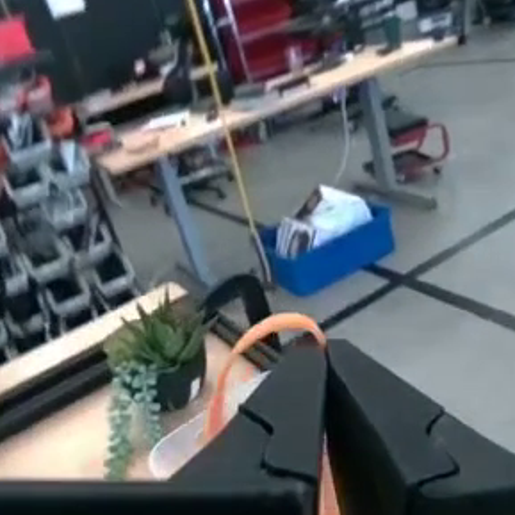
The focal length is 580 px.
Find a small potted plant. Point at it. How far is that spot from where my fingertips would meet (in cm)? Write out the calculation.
Where the fingertips would meet: at (319, 361), depth ≈ 10.9 cm
Small potted plant: at (155, 350), depth ≈ 55.7 cm
Ahead = object depth − fingertip depth = 55.7 − 10.9 = 44.8 cm
Right of the fingertips ≈ -11.4 cm
Down from the fingertips ≈ 6.5 cm
Distance = √(ahead² + right² + down²) = √(44.8² + (-11.4)² + 6.5²) = 46.7 cm
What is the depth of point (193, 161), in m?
3.94
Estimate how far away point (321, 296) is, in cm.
240.6
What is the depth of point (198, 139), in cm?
230.9
